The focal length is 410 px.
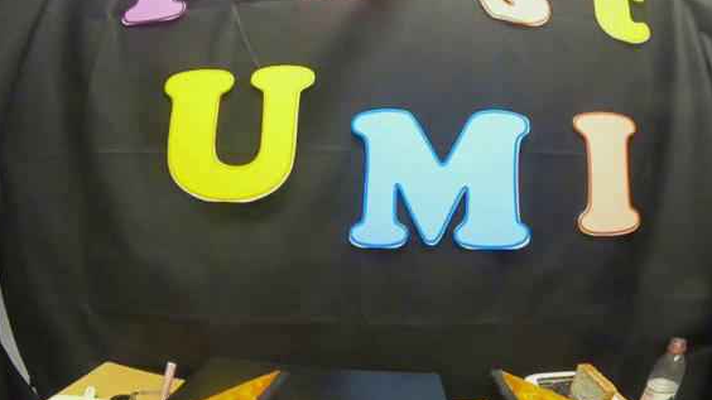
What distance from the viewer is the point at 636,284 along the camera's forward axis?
726mm

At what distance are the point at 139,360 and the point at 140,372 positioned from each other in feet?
0.11

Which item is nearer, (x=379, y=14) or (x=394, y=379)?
(x=394, y=379)

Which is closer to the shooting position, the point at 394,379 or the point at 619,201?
the point at 394,379

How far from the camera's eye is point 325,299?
74.5cm

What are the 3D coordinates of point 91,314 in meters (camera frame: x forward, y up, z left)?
(0.742, -0.288, 0.612)

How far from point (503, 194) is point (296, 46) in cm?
53.0

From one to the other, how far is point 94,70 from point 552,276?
3.748 feet

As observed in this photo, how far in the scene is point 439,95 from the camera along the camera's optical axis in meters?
0.75

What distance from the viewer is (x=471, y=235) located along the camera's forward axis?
735mm

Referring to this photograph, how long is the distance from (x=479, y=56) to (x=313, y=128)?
1.210 feet

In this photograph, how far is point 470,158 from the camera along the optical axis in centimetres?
73.9

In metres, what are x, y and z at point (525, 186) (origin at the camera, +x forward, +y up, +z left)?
(0.738, 0.032, -0.326)

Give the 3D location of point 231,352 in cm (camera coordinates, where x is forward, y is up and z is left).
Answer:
(74.2, -34.8, 25.9)

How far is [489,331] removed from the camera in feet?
2.41

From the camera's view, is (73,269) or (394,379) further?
(73,269)

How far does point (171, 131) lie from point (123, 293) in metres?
0.40

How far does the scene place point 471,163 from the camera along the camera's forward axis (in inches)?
29.07

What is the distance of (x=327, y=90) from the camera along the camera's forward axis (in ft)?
2.48

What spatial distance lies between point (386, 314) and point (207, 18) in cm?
80.4

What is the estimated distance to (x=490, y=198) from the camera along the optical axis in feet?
2.41
